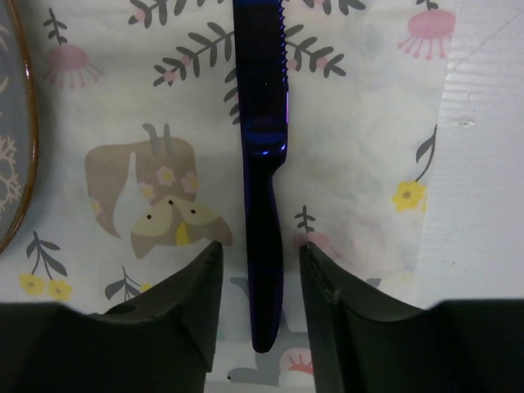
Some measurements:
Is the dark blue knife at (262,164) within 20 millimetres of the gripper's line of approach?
no
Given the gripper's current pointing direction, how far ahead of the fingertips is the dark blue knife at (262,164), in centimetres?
around 1.8 centimetres
